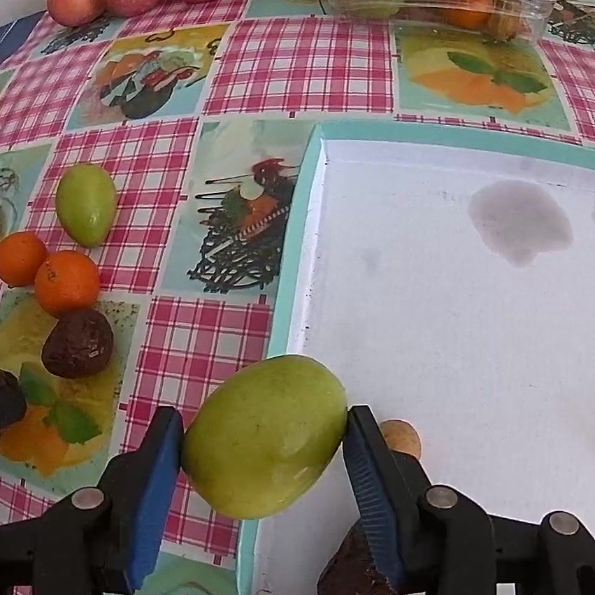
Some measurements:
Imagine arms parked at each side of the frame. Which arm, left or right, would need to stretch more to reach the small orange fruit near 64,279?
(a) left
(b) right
b
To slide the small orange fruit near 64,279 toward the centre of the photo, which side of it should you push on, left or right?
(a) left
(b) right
a
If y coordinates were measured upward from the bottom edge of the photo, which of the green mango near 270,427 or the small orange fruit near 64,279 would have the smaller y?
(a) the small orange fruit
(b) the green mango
b
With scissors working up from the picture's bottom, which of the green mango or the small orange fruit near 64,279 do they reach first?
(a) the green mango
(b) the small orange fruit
a
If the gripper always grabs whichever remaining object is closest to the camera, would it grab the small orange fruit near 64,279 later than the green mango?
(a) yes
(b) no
a
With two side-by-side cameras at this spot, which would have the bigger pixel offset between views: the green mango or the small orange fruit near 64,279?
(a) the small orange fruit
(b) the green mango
b
